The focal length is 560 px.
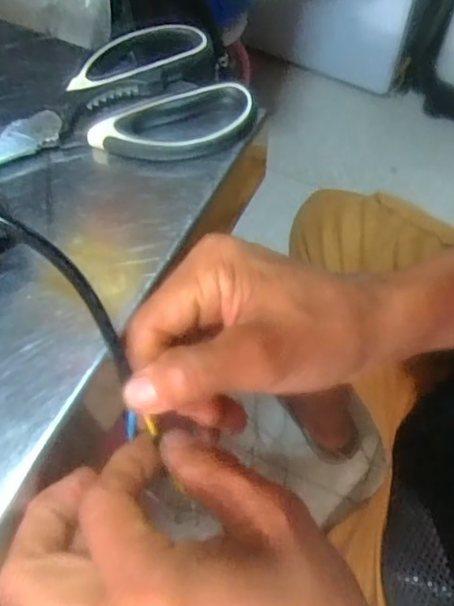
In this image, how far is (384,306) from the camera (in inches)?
9.45

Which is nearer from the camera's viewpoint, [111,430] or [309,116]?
[111,430]

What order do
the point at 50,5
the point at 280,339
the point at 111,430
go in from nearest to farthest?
the point at 280,339, the point at 111,430, the point at 50,5

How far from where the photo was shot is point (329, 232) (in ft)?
1.891

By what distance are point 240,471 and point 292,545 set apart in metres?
0.035

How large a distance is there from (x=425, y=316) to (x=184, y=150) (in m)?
0.144

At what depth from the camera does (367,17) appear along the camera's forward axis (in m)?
1.183

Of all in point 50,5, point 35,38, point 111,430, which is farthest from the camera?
point 50,5

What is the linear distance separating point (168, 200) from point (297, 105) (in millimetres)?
1090

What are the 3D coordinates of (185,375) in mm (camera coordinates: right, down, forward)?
(-15, 28, 213)

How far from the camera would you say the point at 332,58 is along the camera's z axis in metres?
1.260

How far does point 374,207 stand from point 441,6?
83.3cm

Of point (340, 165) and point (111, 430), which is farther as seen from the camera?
point (340, 165)

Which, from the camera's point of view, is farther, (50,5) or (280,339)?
(50,5)

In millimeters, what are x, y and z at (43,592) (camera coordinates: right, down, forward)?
(-61, 97, 194)

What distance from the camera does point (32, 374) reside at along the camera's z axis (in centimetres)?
24.0

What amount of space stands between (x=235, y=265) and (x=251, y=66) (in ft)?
3.831

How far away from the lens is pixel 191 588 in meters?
0.175

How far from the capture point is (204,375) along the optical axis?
21.4 cm

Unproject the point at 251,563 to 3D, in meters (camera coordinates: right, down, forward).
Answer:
(0.009, 0.085, 0.184)

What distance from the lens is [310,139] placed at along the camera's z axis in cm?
126.0

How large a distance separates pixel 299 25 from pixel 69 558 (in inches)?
49.53

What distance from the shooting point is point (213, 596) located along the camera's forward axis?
0.575 ft
